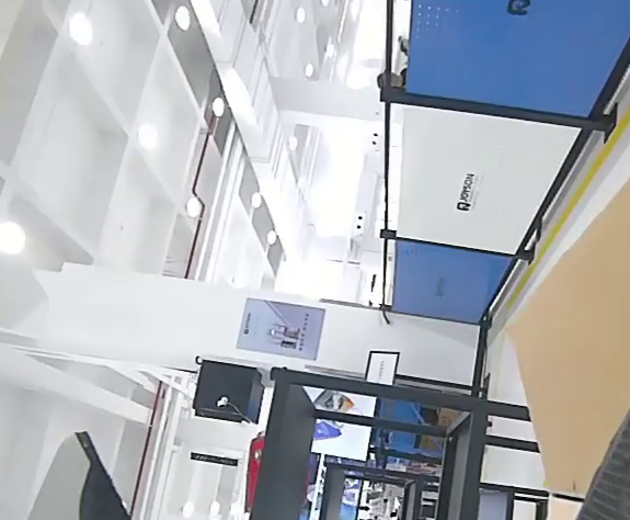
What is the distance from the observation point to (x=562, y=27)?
2.292 meters

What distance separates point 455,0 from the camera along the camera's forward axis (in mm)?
2319

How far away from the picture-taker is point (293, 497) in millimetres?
902

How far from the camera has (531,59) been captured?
244.8 centimetres

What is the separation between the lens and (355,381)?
83.7cm

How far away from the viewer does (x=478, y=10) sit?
233.1 cm

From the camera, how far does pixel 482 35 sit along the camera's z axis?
2.415m
